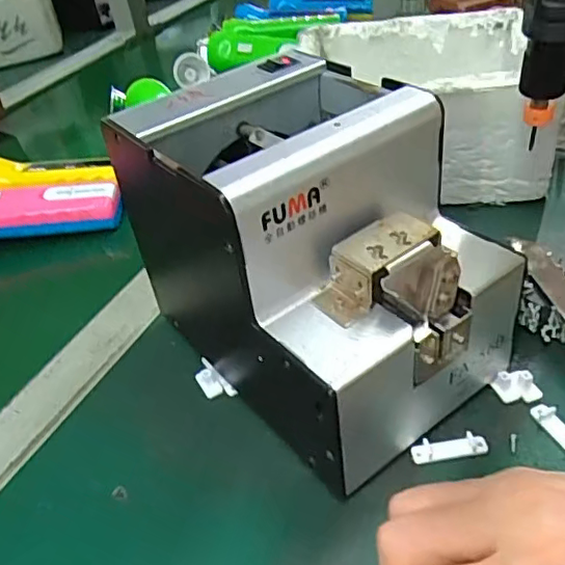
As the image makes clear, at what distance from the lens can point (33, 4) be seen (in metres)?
0.809

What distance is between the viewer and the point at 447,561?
0.639 feet

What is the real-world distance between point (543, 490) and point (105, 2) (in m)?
0.918

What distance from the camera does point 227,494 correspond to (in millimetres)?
294

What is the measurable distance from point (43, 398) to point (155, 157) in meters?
0.172

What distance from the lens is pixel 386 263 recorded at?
260 millimetres

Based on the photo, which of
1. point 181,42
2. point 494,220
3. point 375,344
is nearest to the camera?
point 375,344

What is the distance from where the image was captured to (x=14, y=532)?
0.292m

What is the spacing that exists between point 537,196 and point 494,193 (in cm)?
3.3

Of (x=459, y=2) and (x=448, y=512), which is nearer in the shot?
(x=448, y=512)

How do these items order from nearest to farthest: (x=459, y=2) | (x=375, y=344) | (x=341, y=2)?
1. (x=375, y=344)
2. (x=459, y=2)
3. (x=341, y=2)

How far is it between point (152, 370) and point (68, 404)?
5.2 centimetres

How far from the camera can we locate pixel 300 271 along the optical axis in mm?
290

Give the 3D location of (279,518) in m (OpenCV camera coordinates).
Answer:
(-0.001, 0.111, 0.282)

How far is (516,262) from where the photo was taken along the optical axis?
0.942 feet

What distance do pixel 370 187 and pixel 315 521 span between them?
159mm

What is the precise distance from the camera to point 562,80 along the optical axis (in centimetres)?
34.1

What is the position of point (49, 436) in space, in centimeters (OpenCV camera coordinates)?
(-12.9, 8.6, 33.5)

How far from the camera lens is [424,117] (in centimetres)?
28.0

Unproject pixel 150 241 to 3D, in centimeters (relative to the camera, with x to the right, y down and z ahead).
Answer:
(-7.9, -2.4, 36.0)

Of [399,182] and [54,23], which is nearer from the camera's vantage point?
[399,182]

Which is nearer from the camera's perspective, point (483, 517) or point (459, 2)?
point (483, 517)

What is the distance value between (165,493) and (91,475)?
0.141 ft
